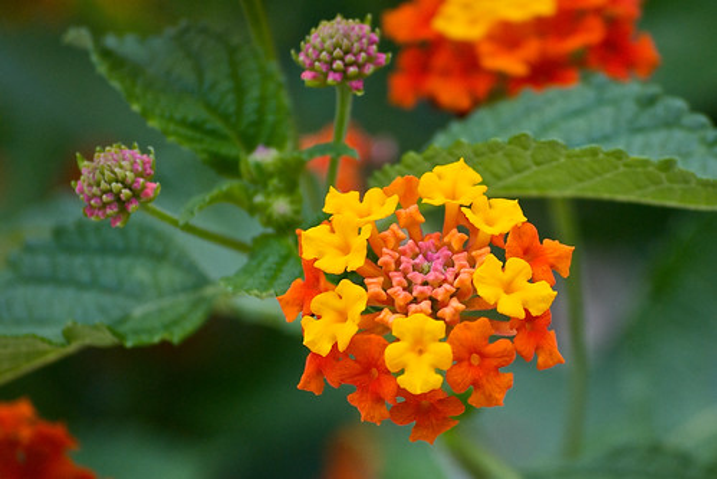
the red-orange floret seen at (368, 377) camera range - 0.149 m
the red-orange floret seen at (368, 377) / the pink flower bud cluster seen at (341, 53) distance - 0.043 m
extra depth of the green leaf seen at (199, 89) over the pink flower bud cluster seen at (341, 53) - 0.029 m
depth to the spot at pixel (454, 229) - 0.159 m
